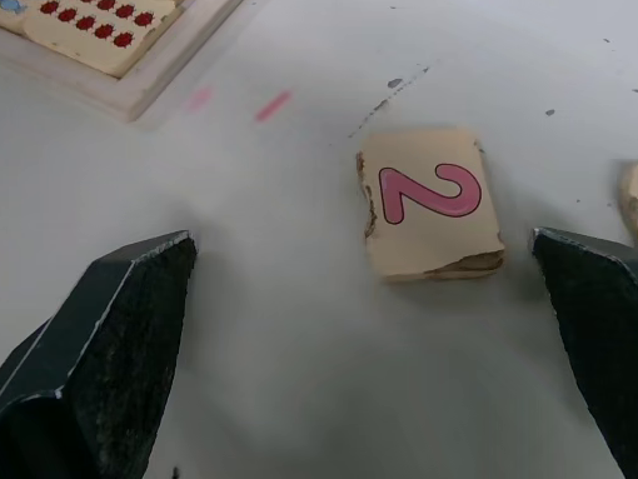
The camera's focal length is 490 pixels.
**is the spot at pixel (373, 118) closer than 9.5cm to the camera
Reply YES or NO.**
NO.

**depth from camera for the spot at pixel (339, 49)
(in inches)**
Approximately 5.0in.

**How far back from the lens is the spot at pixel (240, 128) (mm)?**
That's 118mm.

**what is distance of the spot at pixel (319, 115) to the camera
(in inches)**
About 4.7in.

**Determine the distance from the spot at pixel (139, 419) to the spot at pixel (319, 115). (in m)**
It comes to 0.078m.

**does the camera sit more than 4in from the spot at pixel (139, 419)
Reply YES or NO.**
NO.

